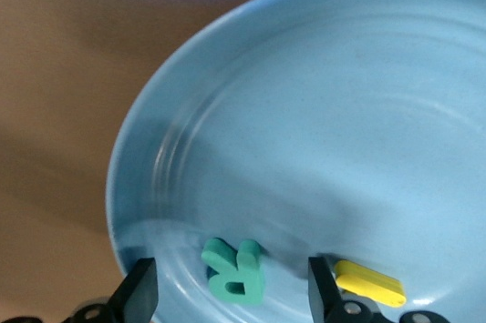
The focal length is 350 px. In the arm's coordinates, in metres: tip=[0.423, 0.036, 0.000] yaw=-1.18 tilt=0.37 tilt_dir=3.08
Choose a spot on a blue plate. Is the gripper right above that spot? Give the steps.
Blue plate: at (399, 104)
Spot straight below the gripper: (232, 269)
Offset right in the picture ≈ 0.061 m
Offset up in the picture ≈ 0.084 m
Picture right, in the arm's axes = (cos(yaw), sin(yaw)) = (cos(-1.18), sin(-1.18)) = (0.381, -0.925)
Picture up, in the arm's axes = (-sin(yaw), cos(yaw)) = (0.925, 0.381)
Move = offset right · picture right + offset up · picture up = 0.061 · (0.381, -0.925) + 0.084 · (0.925, 0.381) = (0.101, -0.024) m
Goal = tip + move = (0.423, 0.036) + (0.101, -0.024) = (0.524, 0.012) m
Length of the move = √(0.101² + (-0.024)²) = 0.104 m
Lined up (within 0.02 m)? 0.104 ≥ 0.02, so no
